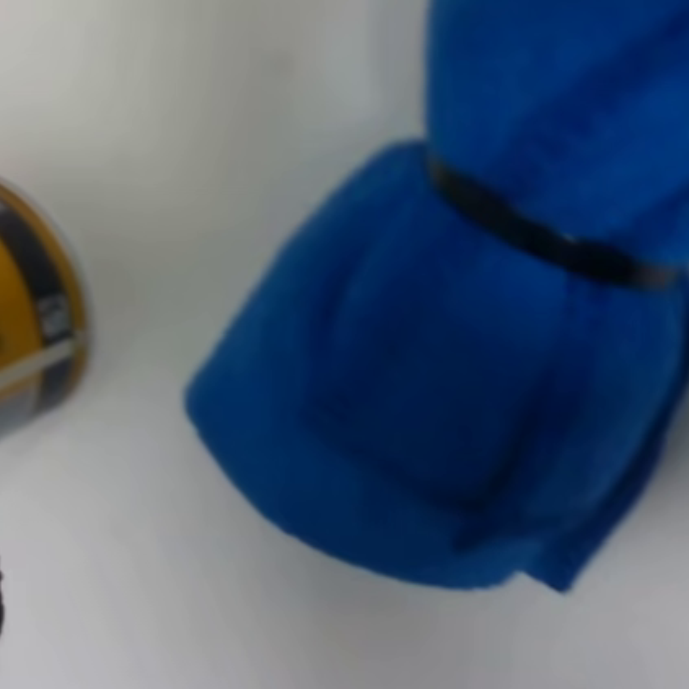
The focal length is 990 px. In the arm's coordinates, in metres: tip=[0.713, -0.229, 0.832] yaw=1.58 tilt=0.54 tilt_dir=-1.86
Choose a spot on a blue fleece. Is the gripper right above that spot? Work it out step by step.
Blue fleece: pixel (442, 406)
Where the gripper would land: (499, 452)
Offset right in the image ≈ -0.008 m
Offset up in the image ≈ 0.006 m
Image right, in the arm's axes = (cos(yaw), sin(yaw)) = (cos(1.58), sin(1.58)) = (-0.009, 1.000)
Image up, in the arm's axes = (-sin(yaw), cos(yaw)) = (-1.000, -0.009)
Move = offset right * image right + offset up * image up = -0.008 * (-0.009, 1.000) + 0.006 * (-1.000, -0.009) = (-0.006, -0.008) m
Goal = tip + move = (0.713, -0.229) + (-0.006, -0.008) = (0.707, -0.237) m
Distance to move = sqrt((-0.006)^2 + (-0.008)^2) = 0.010 m
Lined up (within 0.02 m)? 0.010 < 0.02, so yes
